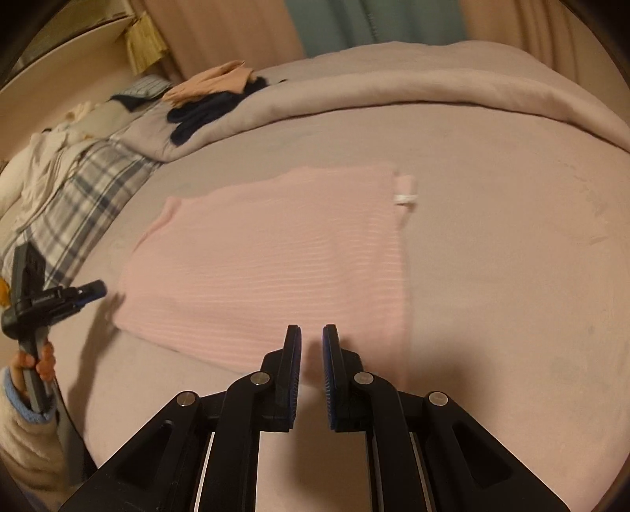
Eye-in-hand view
(1) How far back from the lens is point (332, 275) (inches)? A rough figure will do.
Solution: Approximately 7 inches
(2) does the camera sit more than 18 inches from point (132, 330)
Solution: No
(3) Point (262, 284) — depth (inches)? A rough figure will do.
Solution: Approximately 8 inches
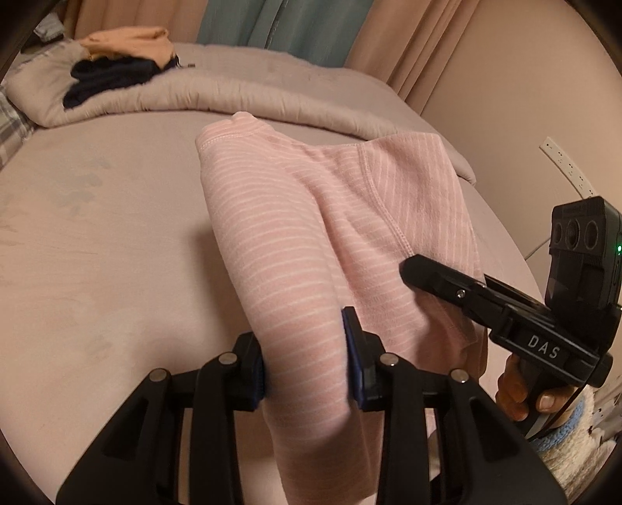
(4) How far back from the lens is point (273, 318) (inches)? A rough figure will do.
Solution: Approximately 3 inches
(5) does the camera sit more than 6 inches from point (267, 394)
Solution: No
(6) Point (211, 69) — depth (inches)? A rough figure will do.
Solution: Approximately 20 inches
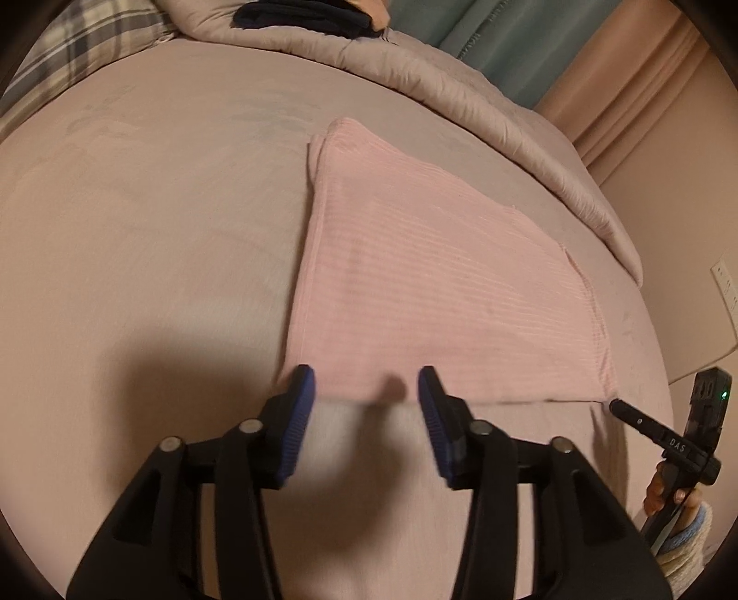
(7) How far back from the lens is point (447, 111) (inches)? A rough figure will do.
Solution: Approximately 17 inches
(8) does the camera sit more than 10 inches from point (345, 343)
Solution: No
(9) Point (323, 248) — depth (inches)? A rough figure will do.
Solution: Approximately 7 inches
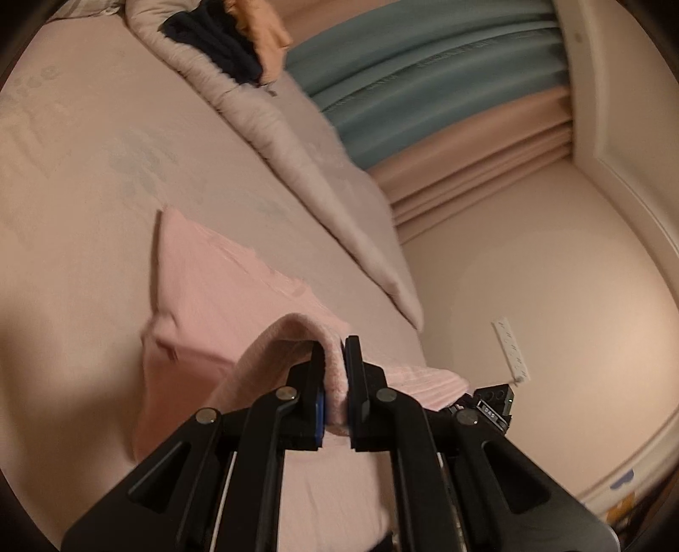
(10) How far back from the lens is point (549, 374) (inches)? A rough figure will do.
Solution: Approximately 51 inches
(11) does the camera sit more than 4 inches from point (280, 398)
Solution: No
(12) Point (558, 223) — depth (inches)? A rough figure will do.
Solution: Approximately 59 inches
